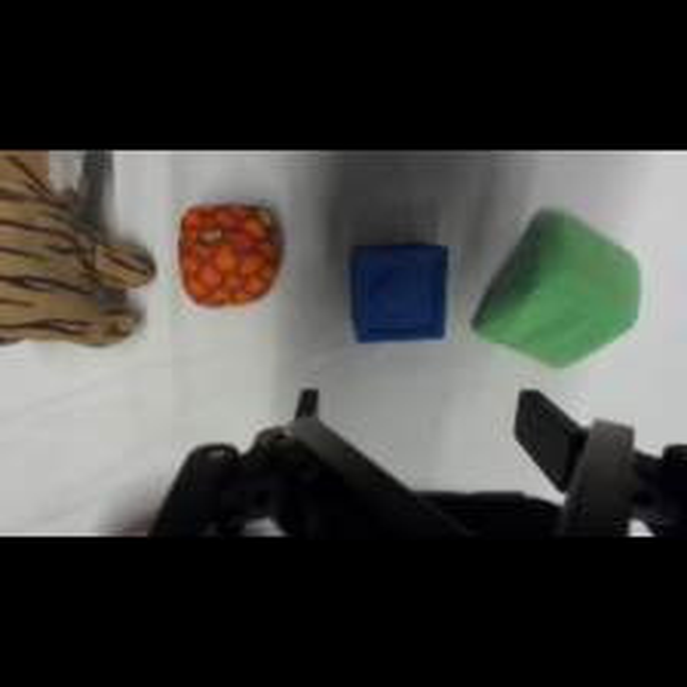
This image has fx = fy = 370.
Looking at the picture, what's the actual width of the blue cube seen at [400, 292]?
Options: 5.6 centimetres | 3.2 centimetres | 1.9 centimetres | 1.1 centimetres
5.6 centimetres
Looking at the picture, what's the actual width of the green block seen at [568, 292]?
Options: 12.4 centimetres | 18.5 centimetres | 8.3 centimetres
8.3 centimetres
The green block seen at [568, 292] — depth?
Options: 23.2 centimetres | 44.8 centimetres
23.2 centimetres
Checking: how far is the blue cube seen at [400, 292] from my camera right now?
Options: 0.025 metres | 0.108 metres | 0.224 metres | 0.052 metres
0.224 metres
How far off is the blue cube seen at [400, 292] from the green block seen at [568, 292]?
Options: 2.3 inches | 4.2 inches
4.2 inches
